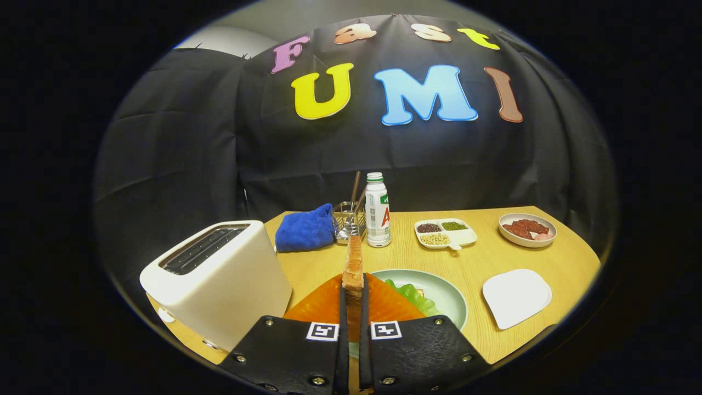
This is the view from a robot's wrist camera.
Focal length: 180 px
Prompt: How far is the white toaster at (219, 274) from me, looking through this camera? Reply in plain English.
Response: The camera is 12.2 cm from the white toaster at (219, 274).

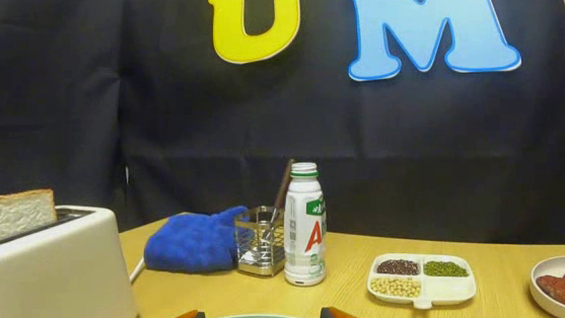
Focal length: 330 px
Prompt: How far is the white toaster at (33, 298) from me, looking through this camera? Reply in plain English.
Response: The camera is 20.2 cm from the white toaster at (33, 298).

